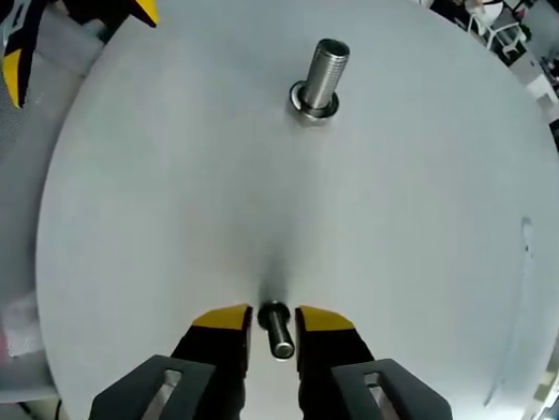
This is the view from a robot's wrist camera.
Depth to the surface at [145, 114], please.
[1] 293 millimetres
[2] 150 millimetres
[2] 150 millimetres
Estimate the distance from the camera to the surface at [244, 140].
[1] 77 millimetres
[2] 152 millimetres
[2] 152 millimetres
Check the photo: how much farther is the surface at [385, 77] than the surface at [285, 222]?
[1] 72 millimetres
[2] 10 millimetres
[3] 37 millimetres
[4] 19 millimetres
[3] 37 millimetres
How much farther away does the surface at [354, 62] sit than the surface at [226, 230]?
[1] 40 millimetres
[2] 25 millimetres
[3] 15 millimetres
[1] 40 millimetres
